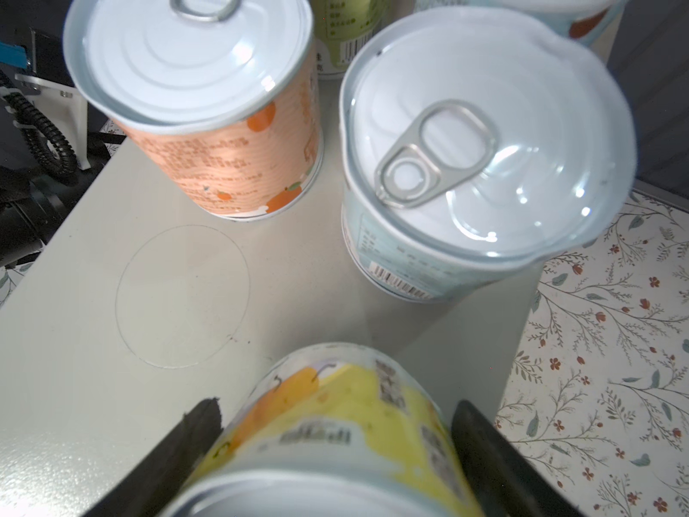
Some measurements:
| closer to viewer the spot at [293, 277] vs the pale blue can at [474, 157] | The pale blue can at [474, 157]. |
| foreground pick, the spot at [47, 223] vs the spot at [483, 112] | The spot at [483, 112]. |
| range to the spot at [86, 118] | 23.2 centimeters. |
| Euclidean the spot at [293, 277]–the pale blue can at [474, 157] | 8.5 centimeters. |
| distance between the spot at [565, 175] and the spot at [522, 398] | 47.5 centimeters. |
